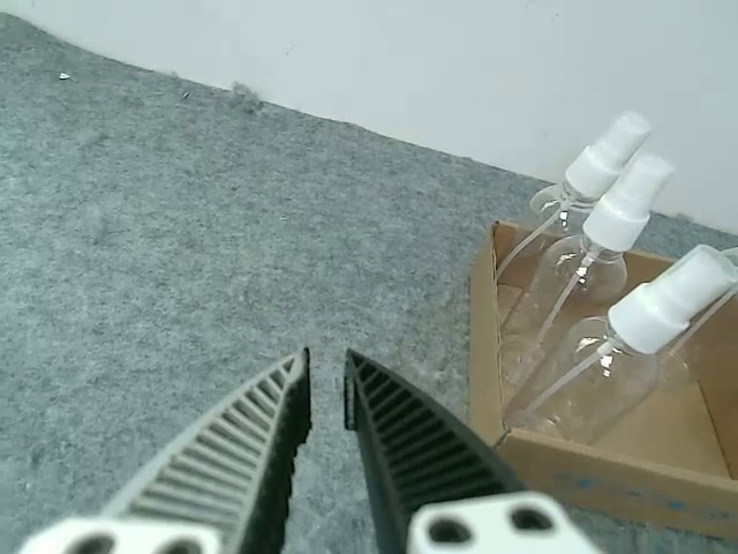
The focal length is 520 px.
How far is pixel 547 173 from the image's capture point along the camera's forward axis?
0.588 m

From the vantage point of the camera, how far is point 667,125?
52.1 cm

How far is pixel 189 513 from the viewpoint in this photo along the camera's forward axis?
8.7 cm

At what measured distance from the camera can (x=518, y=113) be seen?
0.547 metres

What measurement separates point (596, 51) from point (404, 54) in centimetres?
17.9

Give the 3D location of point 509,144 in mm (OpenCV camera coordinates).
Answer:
(162, -143, 576)

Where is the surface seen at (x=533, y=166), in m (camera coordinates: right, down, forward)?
(0.193, -0.121, 0.587)

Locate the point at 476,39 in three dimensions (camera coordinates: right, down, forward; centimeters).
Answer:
(11.0, -22.3, 50.0)

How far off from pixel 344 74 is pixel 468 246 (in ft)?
0.743

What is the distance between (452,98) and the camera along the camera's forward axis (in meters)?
0.548

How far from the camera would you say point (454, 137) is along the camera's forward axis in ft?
1.901

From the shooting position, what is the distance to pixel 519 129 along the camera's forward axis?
560 mm

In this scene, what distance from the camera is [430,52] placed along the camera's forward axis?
0.515 m

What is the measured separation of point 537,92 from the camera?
1.732 feet
